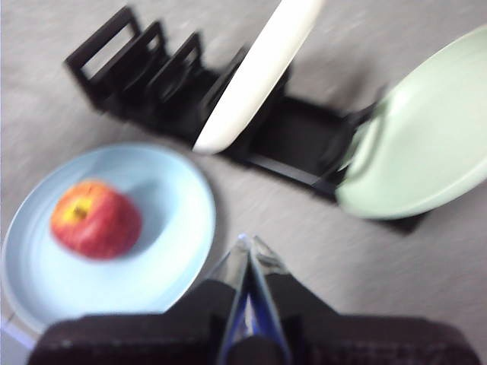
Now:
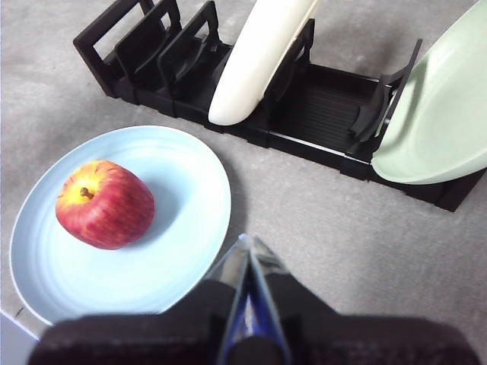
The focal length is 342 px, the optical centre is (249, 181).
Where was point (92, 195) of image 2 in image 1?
[85, 215]
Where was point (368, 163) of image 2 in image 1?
[335, 192]
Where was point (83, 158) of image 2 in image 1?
[71, 174]
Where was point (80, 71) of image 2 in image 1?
[66, 85]
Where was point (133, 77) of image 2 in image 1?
[121, 96]
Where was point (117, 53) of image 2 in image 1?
[108, 76]
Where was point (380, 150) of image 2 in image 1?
[346, 182]
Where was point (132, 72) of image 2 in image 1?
[120, 91]
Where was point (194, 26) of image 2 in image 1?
[181, 55]
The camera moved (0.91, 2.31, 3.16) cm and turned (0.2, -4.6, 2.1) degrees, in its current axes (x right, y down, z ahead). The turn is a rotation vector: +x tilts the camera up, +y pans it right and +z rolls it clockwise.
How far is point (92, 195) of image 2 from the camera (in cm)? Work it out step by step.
In image 1: (85, 215)
Lens distortion: small
With the camera's turn undone = (85, 215) rotated by (-0.2, 4.6, -2.1) degrees = (119, 220)
Parallax in x = 119 - 92 = 27 px
Pixels from centre = 119 - 249 = -130 px
Depth = (focal length · move right - pixels from centre · move ahead) / parallax = (342 · 0.91 - (-130) · 3.16) / 27 = (311.22 - (-410.8)) / 27 = 722.02 / 27 = 26.7 cm
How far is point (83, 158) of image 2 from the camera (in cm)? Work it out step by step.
In image 1: (71, 174)
Lens distortion: small
With the camera's turn undone = (71, 174) rotated by (-0.2, 4.6, -2.1) degrees = (104, 181)
Parallax in y = 181 - 158 = 23 px
Pixels from centre = 181 - 181 = 0 px
Depth = (focal length · move down - pixels from centre · move ahead) / parallax = (342 · 2.31 - 0 · 3.16) / 23 = (790.02 - 0) / 23 = 790.02 / 23 = 34.3 cm
